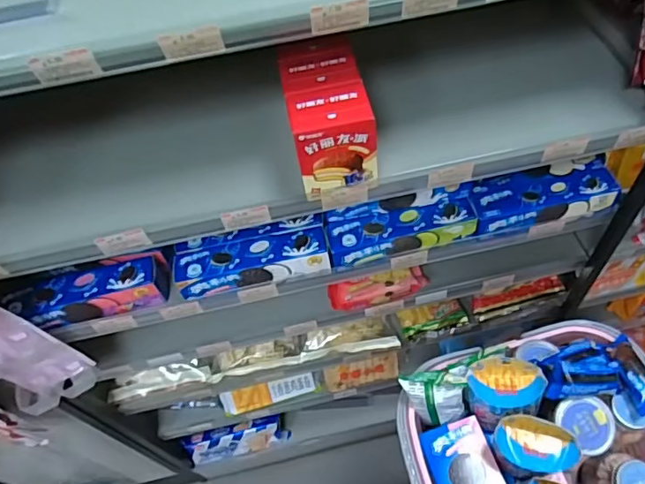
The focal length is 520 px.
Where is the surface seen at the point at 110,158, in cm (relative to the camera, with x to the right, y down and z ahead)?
(-29.7, -11.7, 75.6)

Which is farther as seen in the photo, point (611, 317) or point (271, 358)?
point (611, 317)

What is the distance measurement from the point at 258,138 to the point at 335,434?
92.2 cm

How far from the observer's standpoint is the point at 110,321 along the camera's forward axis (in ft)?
2.52

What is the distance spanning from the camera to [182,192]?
31.85 inches

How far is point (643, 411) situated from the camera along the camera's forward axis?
0.76 meters

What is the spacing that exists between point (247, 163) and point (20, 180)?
0.30 meters

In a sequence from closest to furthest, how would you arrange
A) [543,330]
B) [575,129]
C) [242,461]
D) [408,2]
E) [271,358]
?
[408,2]
[575,129]
[543,330]
[271,358]
[242,461]

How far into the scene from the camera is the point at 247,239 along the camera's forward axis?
75.1cm

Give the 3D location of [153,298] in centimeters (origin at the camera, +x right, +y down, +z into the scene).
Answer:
(-23.7, 7.9, 75.2)

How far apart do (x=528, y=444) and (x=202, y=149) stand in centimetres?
64.9

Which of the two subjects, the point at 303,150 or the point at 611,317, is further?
the point at 611,317

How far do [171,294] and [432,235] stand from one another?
386 mm

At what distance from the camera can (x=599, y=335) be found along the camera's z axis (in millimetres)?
848

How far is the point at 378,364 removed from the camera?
3.881 ft

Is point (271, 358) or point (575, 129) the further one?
point (271, 358)

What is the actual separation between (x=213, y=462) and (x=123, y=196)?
33.97 inches

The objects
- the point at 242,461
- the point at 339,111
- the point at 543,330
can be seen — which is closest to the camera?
the point at 339,111

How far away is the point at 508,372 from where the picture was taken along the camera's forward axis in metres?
0.80

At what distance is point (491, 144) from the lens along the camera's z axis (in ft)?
2.27

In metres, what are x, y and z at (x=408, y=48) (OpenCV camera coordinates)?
(0.121, -0.271, 0.725)

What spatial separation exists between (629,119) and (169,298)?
2.181ft

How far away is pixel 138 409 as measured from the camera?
1.06m
